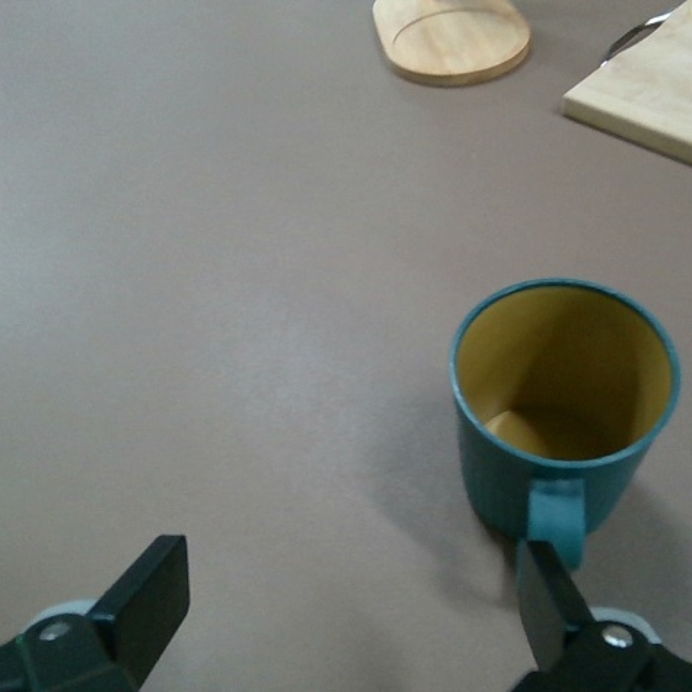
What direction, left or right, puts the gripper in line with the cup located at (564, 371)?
Compared with the jaws, the cup located at (564, 371) is off to the right.
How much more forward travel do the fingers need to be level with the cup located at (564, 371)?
The gripper's remaining advance to be level with the cup located at (564, 371) is 108 mm.
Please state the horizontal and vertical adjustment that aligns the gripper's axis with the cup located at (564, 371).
In gripper coordinates, pointing the fingers straight at the cup located at (564, 371) calls for a shift of 92 mm to the right and 46 mm up.
